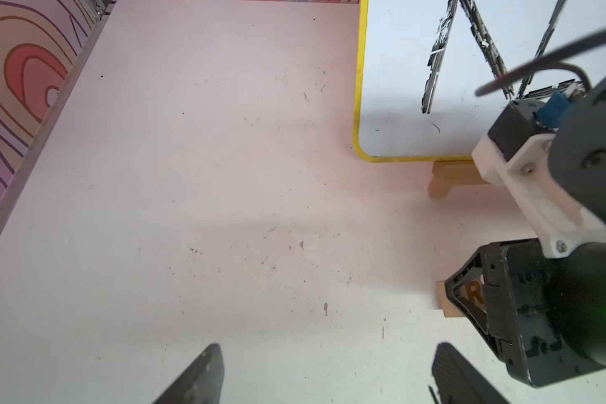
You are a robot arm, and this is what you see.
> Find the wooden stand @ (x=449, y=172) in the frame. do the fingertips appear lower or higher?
Lower.
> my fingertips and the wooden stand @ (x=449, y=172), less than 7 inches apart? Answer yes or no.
No.
